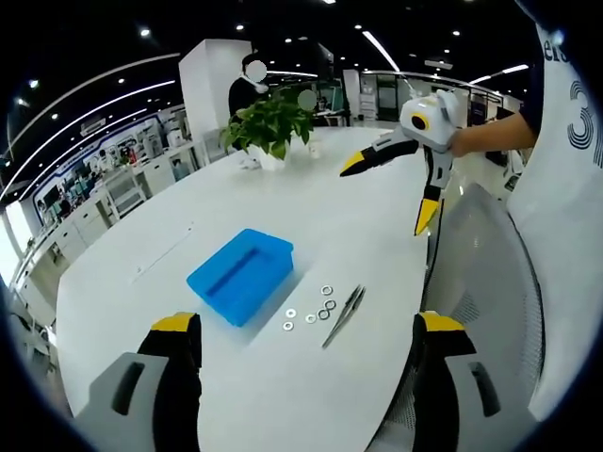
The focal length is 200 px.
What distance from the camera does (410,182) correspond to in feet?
2.00

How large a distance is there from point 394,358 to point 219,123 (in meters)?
3.06

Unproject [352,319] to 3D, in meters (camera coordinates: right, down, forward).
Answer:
(0.072, 0.137, 0.261)

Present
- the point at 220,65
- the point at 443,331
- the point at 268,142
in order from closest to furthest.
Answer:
the point at 443,331 < the point at 268,142 < the point at 220,65

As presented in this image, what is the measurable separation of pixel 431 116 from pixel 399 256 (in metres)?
0.26

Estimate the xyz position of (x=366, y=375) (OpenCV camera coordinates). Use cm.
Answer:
(7.9, 18.9, 18.9)

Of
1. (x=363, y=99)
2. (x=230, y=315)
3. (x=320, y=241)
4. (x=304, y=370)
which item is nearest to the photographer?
(x=304, y=370)

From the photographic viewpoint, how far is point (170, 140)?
260.8cm

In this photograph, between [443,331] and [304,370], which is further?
[304,370]

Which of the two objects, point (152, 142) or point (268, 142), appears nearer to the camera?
point (268, 142)

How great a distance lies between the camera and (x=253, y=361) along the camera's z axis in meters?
0.22

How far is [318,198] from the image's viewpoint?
0.57 meters

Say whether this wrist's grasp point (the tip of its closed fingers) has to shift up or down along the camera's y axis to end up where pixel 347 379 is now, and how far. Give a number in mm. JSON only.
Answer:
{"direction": "down", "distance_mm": 134}

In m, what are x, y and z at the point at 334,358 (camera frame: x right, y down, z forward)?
(0.040, 0.174, 0.217)

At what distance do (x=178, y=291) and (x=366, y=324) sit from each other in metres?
0.35

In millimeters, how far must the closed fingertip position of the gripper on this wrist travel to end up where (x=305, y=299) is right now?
196

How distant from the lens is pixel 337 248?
1.285 ft

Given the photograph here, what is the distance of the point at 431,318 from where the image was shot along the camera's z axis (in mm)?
83

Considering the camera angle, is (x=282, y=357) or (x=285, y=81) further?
(x=285, y=81)

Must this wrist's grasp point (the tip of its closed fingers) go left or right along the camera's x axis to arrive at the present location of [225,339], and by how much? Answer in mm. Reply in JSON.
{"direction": "left", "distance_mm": 123}

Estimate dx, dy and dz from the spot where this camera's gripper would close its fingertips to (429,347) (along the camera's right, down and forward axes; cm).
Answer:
(5.2, -0.5, -5.4)

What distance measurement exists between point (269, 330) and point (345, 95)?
1.93 meters

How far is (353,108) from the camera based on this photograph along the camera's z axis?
5535 millimetres

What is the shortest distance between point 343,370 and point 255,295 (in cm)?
16.7

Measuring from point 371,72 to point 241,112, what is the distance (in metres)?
6.27

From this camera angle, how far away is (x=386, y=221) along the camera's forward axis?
441 millimetres

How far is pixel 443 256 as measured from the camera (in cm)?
31.1
